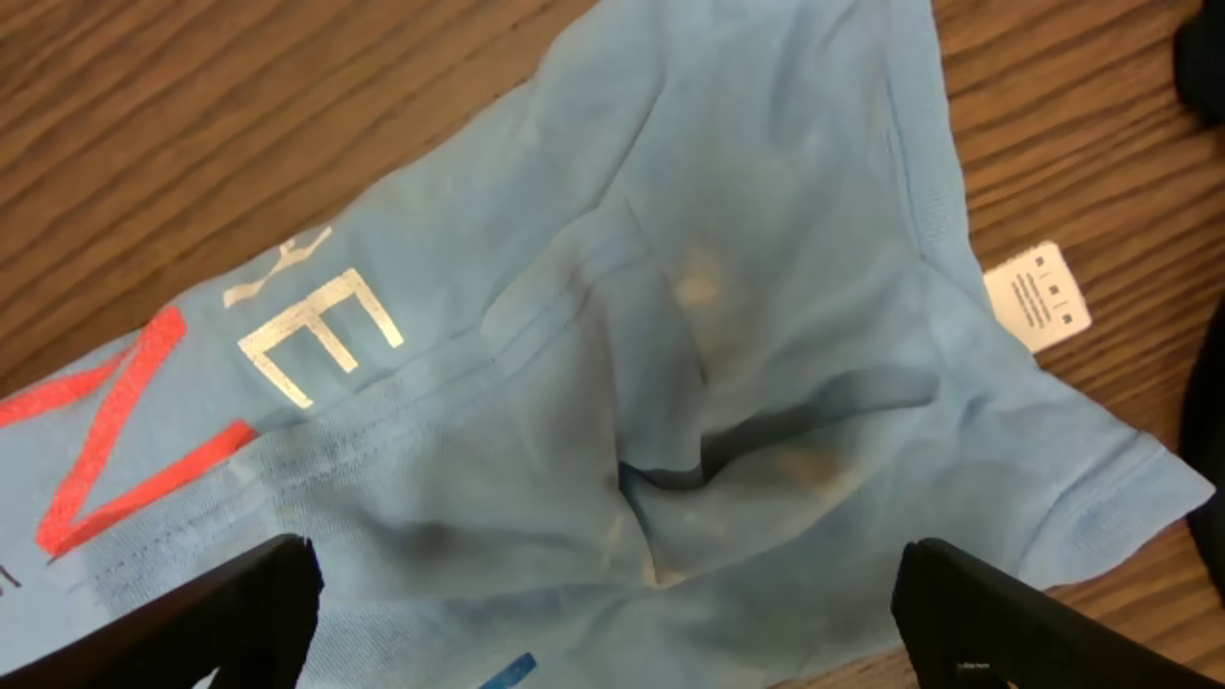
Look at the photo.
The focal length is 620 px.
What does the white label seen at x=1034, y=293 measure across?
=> 2.3 centimeters
